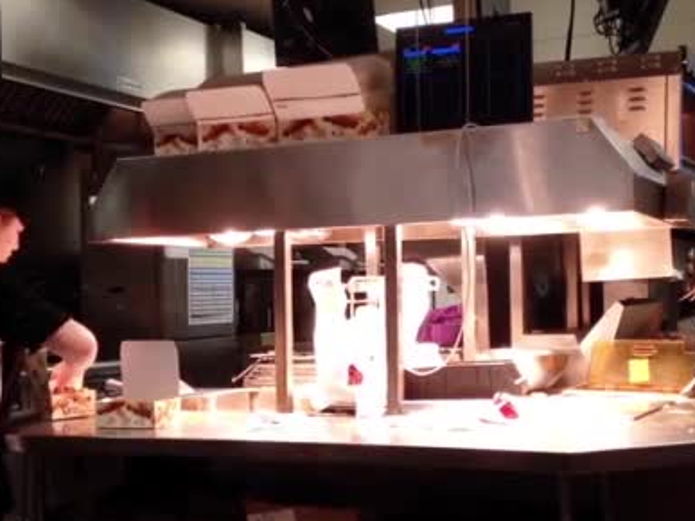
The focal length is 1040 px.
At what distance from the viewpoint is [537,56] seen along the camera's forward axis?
22.0 feet

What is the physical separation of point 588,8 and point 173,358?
13.6 feet

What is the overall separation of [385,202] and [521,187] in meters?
0.28

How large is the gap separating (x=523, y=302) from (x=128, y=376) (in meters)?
1.48

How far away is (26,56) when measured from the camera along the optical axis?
404cm

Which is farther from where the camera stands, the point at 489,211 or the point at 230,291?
the point at 230,291

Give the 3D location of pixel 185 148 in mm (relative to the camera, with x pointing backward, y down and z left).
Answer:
(-2432, -262, 378)

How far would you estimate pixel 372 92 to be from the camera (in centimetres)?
223

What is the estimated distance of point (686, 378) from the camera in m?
2.61

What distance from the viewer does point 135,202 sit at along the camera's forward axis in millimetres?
2341

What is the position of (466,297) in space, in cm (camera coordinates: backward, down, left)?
(-261, 9, -30)

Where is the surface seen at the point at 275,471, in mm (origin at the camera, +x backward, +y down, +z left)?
(-2374, 483, 164)

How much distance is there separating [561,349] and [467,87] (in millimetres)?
872

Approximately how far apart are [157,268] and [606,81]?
2.46 m

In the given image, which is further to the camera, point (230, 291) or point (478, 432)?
point (230, 291)

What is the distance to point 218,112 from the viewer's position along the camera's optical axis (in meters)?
2.34

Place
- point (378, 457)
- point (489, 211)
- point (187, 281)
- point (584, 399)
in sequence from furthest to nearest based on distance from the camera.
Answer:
point (187, 281) > point (584, 399) > point (489, 211) > point (378, 457)

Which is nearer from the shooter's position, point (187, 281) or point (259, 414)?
point (259, 414)

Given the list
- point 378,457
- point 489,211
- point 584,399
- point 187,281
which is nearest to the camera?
point 378,457

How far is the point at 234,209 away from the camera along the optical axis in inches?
89.1

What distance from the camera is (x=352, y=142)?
2.16 meters

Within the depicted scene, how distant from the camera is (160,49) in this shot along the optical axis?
4.94 m

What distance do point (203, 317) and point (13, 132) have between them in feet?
4.16
